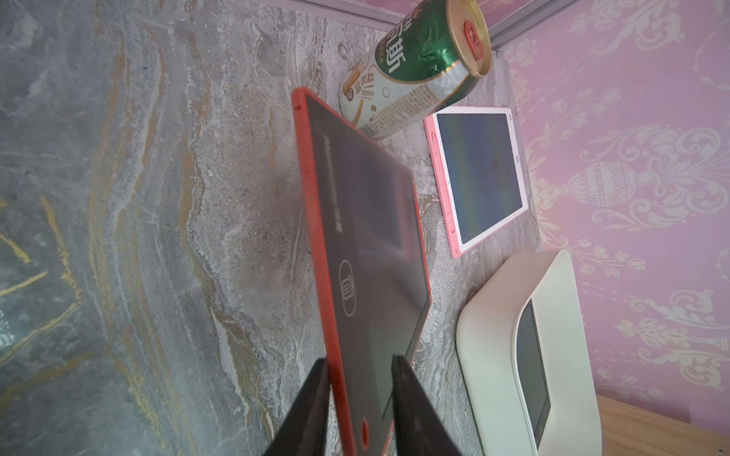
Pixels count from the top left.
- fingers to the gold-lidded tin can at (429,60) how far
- approx. 16.7 cm
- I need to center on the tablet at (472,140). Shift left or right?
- right
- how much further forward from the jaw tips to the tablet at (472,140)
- approx. 34.0 cm
